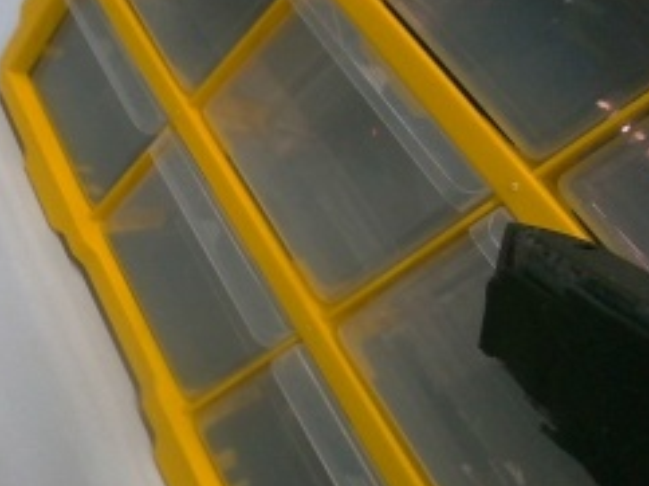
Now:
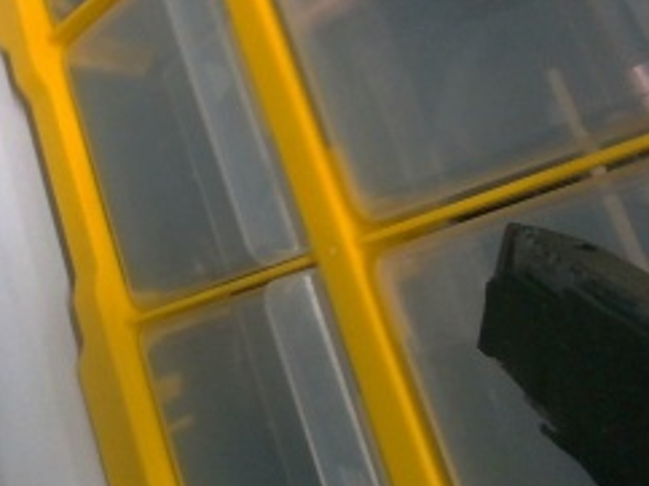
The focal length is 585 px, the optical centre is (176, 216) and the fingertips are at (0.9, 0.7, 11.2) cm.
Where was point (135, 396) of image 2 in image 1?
[200, 467]
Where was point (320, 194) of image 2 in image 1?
[293, 292]
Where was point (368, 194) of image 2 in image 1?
[325, 285]
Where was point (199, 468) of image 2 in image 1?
out of view
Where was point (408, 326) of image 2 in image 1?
[372, 370]
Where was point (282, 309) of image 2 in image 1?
[286, 376]
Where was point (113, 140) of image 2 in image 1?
[149, 281]
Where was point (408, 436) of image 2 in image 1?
[387, 445]
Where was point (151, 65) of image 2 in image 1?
[165, 219]
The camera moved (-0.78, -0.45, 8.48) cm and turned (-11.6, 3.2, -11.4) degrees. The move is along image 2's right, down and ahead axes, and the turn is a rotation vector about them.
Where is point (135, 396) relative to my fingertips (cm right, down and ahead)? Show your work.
Same point in image 1: (200, 467)
Lens distortion: small
Corrected for the turn = (200, 467) rotated by (11.6, -3.2, 11.4) degrees = (131, 334)
Shift in y = 334 - 396 = -62 px
Pixels from centre = 334 - 216 = 118 px
Depth = (focal length · move down - pixels from centre · move ahead) / shift = (585 · (-0.45) - 118 · 8.48) / (-62) = (-263.25 - 1000.64) / (-62) = -1263.89 / (-62) = 20.4 cm
Right of the camera = (x - centre x) · depth / focal length = (135 - 176) · 20.4 / 585 = -1.4 cm
Down from the camera = (y - centre y) · depth / focal length = (396 - 216) · 20.4 / 585 = 6.3 cm
Offset = (right, down, depth) - fingertips = (-1.4, 6.3, 20.4) - (0.9, 0.7, 11.2) = (-2.3, 5.6, 9.2) cm
Is that point where the fingertips would close? no
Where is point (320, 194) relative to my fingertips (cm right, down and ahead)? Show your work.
Same point in image 1: (293, 292)
Lens distortion: small
Corrected for the turn = (293, 292) rotated by (11.6, -3.2, 11.4) degrees = (253, 192)
Shift in x = 253 - 320 = -67 px
Pixels from centre = 253 - 176 = 77 px
Depth = (focal length · move right - pixels from centre · move ahead) / shift = (585 · (-0.78) - 77 · 8.48) / (-67) = (-456.3 - 652.96) / (-67) = -1109.26 / (-67) = 16.6 cm
Right of the camera = (x - centre x) · depth / focal length = (320 - 176) · 16.6 / 585 = 4.1 cm
Down from the camera = (y - centre y) · depth / focal length = (194 - 216) · 16.6 / 585 = -0.6 cm
Offset = (right, down, depth) - fingertips = (4.1, -0.6, 16.6) - (0.9, 0.7, 11.2) = (3.2, -1.3, 5.4) cm
Is that point where the fingertips would close? no
